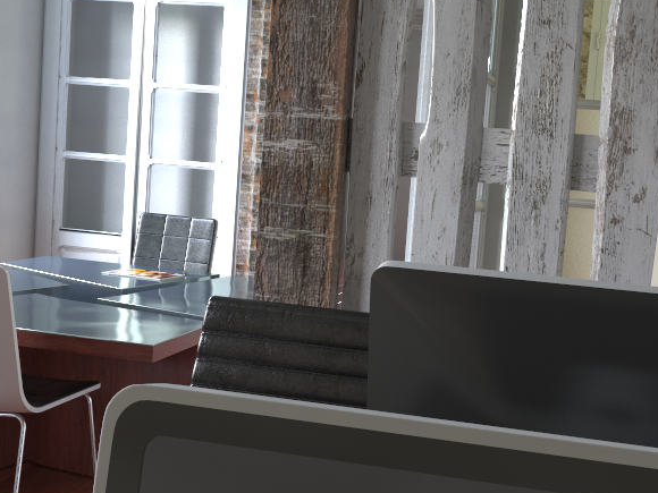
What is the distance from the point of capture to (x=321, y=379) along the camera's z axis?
6.22ft

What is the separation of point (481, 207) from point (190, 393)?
299cm

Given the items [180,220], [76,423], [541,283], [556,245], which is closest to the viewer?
[541,283]

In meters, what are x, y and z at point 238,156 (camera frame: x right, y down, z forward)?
(-0.50, -0.50, 5.67)

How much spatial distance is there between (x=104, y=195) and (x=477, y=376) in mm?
5576

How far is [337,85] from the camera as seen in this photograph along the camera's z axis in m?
2.16

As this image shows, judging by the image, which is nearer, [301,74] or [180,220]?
[301,74]

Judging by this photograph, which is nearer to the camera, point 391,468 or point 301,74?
point 391,468

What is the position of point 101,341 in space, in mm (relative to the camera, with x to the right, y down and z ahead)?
(-727, 306, 3296)

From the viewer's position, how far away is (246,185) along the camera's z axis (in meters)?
5.67

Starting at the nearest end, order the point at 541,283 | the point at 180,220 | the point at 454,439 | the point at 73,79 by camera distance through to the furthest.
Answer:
the point at 454,439
the point at 541,283
the point at 180,220
the point at 73,79

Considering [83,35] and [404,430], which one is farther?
[83,35]

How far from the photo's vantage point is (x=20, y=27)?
19.0 ft

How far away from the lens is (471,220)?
7.06ft

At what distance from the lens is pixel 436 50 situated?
2.13 meters

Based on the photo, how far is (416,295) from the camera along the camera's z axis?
3.29 ft

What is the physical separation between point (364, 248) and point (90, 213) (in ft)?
14.6

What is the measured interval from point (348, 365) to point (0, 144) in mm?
4321

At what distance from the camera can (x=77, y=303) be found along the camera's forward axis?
393cm

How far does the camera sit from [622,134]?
2.03 meters

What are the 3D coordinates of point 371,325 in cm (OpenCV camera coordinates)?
(4, 8, 103)

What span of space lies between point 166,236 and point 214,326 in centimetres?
332

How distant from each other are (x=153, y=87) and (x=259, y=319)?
13.4 ft
